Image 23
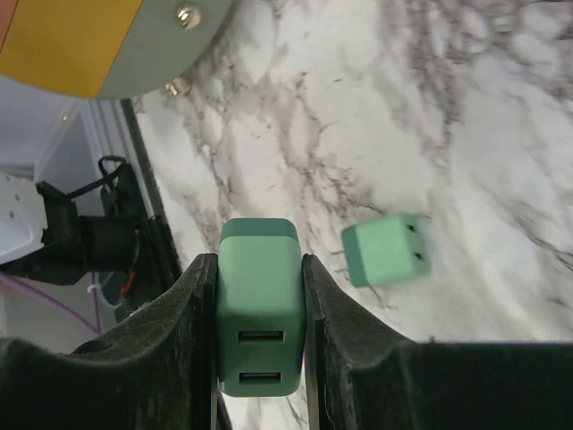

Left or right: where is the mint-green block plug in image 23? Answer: Right.
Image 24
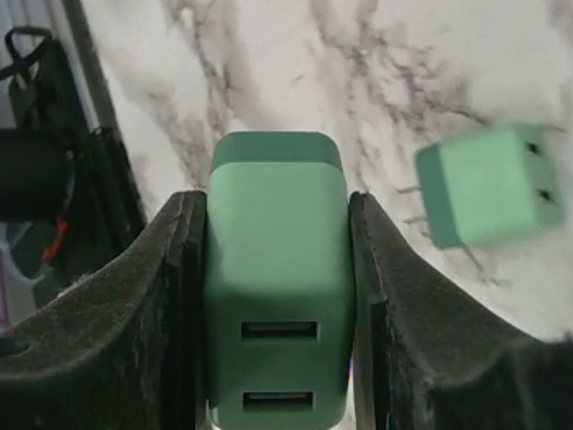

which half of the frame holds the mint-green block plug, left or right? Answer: Right.
